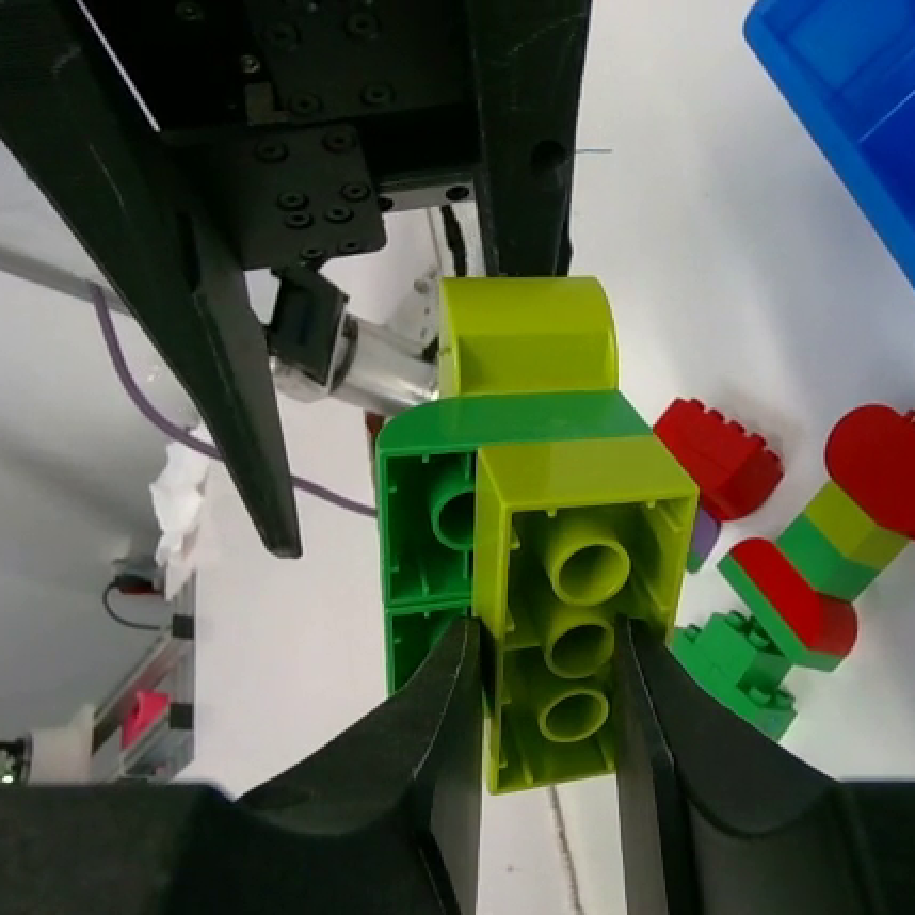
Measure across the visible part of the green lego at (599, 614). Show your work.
True span ≈ 3.3 cm
Edge pixels: (474, 614), (672, 614)
Span in the image = 672 - 474 = 198 px
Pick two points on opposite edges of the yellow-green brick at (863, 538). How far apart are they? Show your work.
True span ≈ 4.2 cm
Edge pixels: (814, 500), (892, 560)
Span in the image = √((892 - 814)² + (560 - 500)²) = 98 px
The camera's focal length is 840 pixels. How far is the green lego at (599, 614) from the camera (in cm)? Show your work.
Distance from the camera = focal length · true span / span in the image = 840 · 3.3 / 198 = 14.0 cm
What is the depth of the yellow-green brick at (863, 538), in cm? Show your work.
Distance from the camera = focal length · true span / span in the image = 840 · 4.2 / 98 = 36.0 cm
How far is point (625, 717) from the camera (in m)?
0.115
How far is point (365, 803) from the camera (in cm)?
7.3
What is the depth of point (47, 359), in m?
1.048
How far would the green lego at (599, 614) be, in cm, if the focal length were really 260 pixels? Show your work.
Distance from the camera = focal length · true span / span in the image = 260 · 3.3 / 198 = 4.3 cm
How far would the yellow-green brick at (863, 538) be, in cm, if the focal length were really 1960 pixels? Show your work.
Distance from the camera = focal length · true span / span in the image = 1960 · 4.2 / 98 = 84.0 cm
